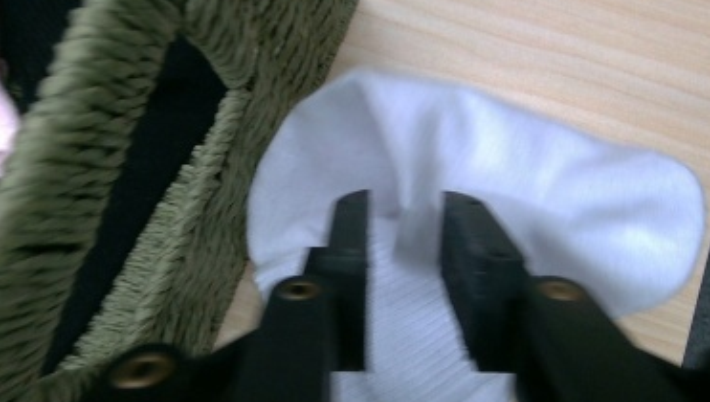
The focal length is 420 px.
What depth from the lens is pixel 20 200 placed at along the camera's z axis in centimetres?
6.8

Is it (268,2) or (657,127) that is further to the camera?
(657,127)

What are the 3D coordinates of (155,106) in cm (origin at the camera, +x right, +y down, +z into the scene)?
(-8.9, -4.2, 18.8)

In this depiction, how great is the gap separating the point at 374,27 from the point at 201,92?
0.084 meters

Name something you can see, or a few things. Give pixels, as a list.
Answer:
- white sock (557, 192)

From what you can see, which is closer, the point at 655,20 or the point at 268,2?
the point at 268,2

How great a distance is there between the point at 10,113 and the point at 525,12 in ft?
0.754

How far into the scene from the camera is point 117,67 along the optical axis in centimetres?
7.6

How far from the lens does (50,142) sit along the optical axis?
0.228ft

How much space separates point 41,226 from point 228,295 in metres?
0.107

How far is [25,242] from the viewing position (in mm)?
71

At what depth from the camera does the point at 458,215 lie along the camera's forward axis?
9.4cm

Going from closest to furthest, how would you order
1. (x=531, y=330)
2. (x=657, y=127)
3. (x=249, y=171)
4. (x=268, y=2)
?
(x=531, y=330) < (x=268, y=2) < (x=249, y=171) < (x=657, y=127)

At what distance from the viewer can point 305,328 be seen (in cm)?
6.3

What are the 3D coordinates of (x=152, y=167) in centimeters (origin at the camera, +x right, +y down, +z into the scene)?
(-9.0, -1.5, 18.6)

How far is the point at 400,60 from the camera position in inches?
7.49

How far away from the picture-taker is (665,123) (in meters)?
0.176

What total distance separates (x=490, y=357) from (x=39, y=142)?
3.39 inches
